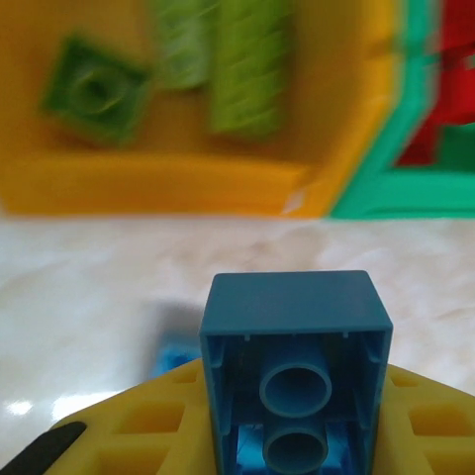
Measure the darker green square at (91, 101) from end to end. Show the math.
True span ≈ 3.2 cm
Endpoints: (77, 132), (114, 53)
Apparent span = sqrt((114 - 77)^2 + (132 - 53)^2) = 87 px
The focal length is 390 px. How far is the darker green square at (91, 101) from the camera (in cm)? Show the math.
Distance = focal length * true span / apparent span = 390 * 3.2 / 87 = 14.3 cm
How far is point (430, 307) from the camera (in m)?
0.234
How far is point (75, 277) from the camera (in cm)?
16.7
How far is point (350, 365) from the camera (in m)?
0.076
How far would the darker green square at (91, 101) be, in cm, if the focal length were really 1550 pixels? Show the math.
Distance = focal length * true span / apparent span = 1550 * 3.2 / 87 = 57.0 cm
